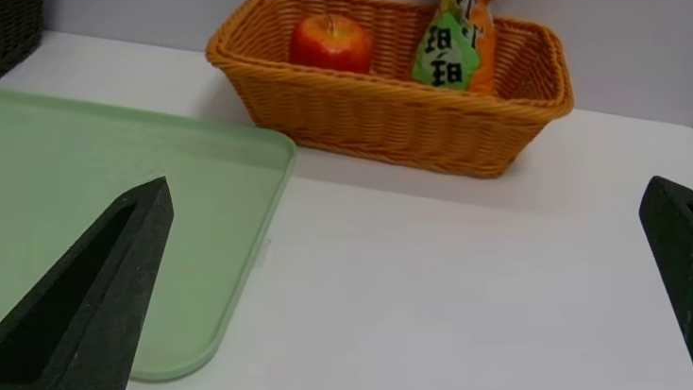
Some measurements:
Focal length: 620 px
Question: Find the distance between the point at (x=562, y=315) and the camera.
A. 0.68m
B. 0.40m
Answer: B

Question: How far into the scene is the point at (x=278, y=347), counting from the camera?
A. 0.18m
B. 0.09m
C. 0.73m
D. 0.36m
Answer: D

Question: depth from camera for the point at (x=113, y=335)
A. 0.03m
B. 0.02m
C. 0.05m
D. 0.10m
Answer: D

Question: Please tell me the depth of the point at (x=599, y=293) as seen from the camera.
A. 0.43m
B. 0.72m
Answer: A

